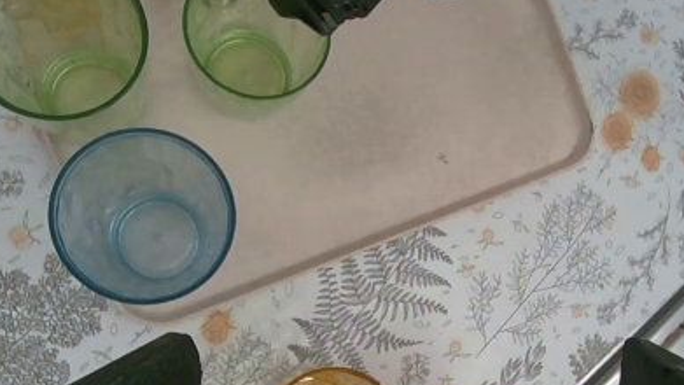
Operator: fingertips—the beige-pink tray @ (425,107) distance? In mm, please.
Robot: 389 mm
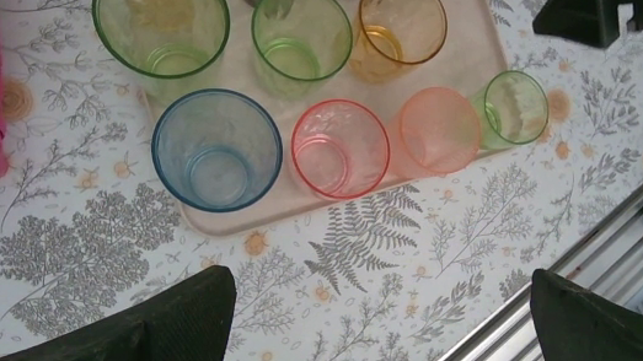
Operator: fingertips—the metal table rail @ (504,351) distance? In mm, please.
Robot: 433 mm
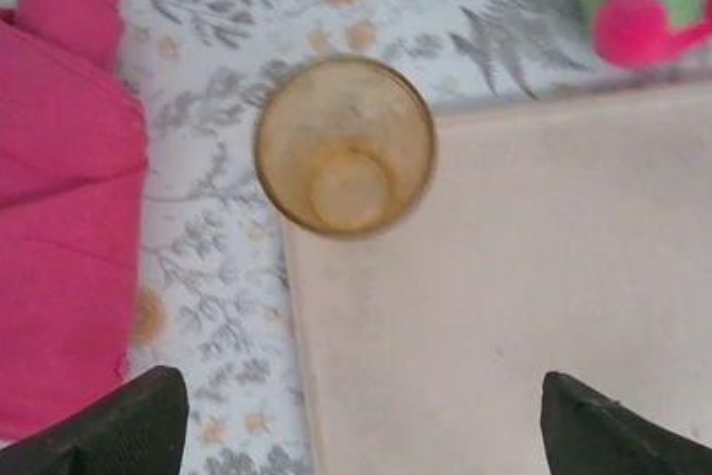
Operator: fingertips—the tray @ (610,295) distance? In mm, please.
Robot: 348 mm
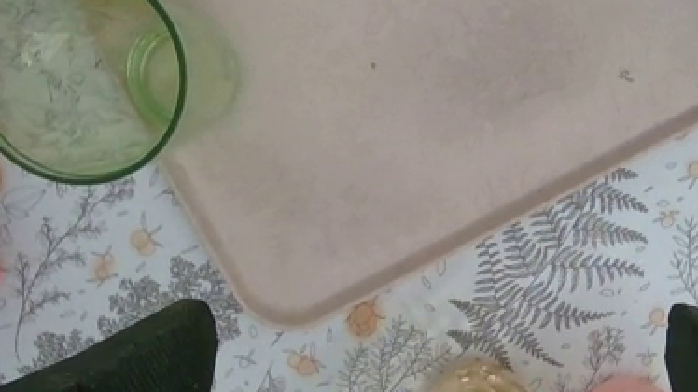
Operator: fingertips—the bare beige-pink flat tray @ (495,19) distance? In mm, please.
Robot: 290 mm
